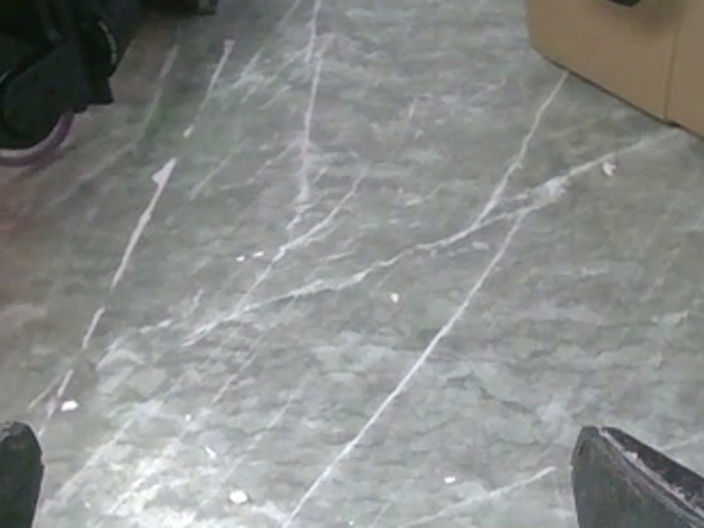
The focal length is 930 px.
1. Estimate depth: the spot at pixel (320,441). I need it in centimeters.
It's 44.0 cm away.
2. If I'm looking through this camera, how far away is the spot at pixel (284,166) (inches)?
That's 22.2 in.
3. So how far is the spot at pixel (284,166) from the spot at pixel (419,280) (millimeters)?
Roughly 123 mm in a straight line.
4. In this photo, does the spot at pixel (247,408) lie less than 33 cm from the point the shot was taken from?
Nope
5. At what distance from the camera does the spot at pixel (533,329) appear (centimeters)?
Its depth is about 46.1 cm.
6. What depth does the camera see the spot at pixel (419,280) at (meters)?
It's about 0.492 m away.
